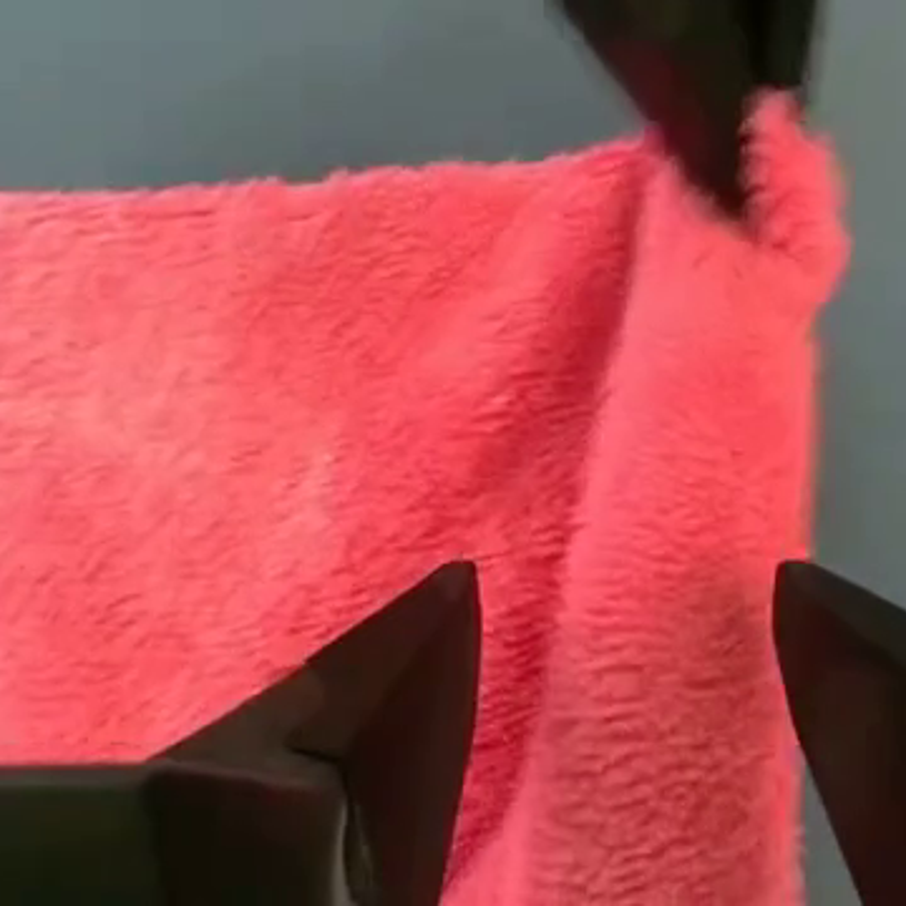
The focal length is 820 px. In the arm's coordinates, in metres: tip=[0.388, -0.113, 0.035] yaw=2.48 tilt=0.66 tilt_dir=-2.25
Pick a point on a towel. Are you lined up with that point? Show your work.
Towel: at (144, 416)
Spot straight below the gripper: (599, 642)
Gap right in the image ≈ -0.095 m
Gap up in the image ≈ 0.045 m
Image right, in the arm's axes = (cos(yaw), sin(yaw)) = (cos(2.48), sin(2.48)) = (-0.789, 0.614)
Image up, in the arm's axes = (-sin(yaw), cos(yaw)) = (-0.614, -0.789)
Move = gap right · image right + gap up · image up = -0.095 · (-0.789, 0.614) + 0.045 · (-0.614, -0.789) = (0.047, -0.094) m
Goal = tip + move = (0.388, -0.113) + (0.047, -0.094) = (0.435, -0.207) m
Distance to move = √(0.047² + (-0.094)²) = 0.105 m
Lined up (within 0.02 m)? 0.105 ≥ 0.02, so no
